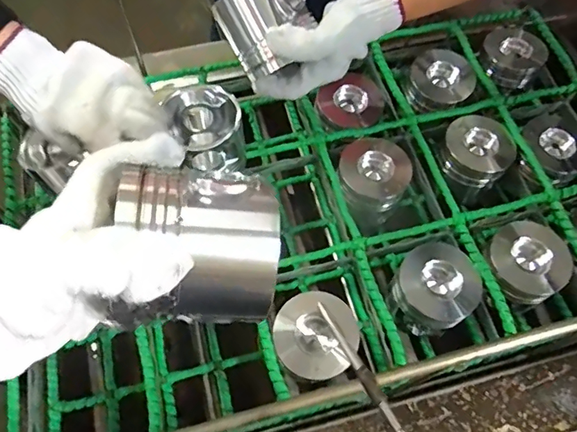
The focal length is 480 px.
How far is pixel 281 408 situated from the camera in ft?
1.09

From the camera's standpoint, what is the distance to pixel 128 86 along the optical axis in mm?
457

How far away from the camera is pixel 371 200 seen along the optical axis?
2.046 ft

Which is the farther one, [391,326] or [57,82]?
[391,326]

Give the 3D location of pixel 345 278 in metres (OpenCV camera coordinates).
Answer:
(0.076, 0.084, 0.645)

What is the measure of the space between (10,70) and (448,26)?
1.927 ft

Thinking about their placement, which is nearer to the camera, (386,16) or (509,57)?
(386,16)

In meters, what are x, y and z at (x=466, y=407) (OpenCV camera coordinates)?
(0.205, 0.221, 0.554)

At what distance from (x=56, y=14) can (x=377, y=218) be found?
47.1 cm

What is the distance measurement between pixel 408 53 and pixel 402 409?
0.55 meters

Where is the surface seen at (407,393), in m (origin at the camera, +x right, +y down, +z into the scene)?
(0.142, 0.212, 0.572)

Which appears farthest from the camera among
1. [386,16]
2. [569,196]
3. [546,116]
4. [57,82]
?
[546,116]

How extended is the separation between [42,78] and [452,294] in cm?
48.1

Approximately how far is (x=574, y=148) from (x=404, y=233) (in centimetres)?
27.6

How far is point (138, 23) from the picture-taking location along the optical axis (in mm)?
1652

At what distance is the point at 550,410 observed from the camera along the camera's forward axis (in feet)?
1.81

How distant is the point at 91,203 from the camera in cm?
27.4

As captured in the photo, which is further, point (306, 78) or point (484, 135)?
point (484, 135)

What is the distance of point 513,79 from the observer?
72.9 centimetres

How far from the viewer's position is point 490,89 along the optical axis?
2.232 ft

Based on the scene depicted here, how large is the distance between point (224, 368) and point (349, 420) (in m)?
0.16

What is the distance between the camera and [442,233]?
2.026ft

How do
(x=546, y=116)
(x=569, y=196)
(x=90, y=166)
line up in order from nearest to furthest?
1. (x=90, y=166)
2. (x=569, y=196)
3. (x=546, y=116)
